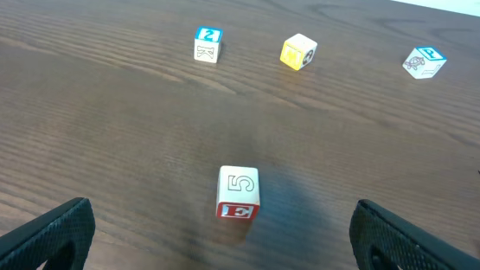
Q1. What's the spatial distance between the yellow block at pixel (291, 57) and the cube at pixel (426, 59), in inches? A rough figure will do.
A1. About 7 in, straight-line.

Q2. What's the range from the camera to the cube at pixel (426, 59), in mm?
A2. The cube at pixel (426, 59) sits about 350 mm away.

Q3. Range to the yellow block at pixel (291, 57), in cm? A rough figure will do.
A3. The camera is 35 cm from the yellow block at pixel (291, 57).

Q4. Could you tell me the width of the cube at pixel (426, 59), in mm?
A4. 41 mm wide.

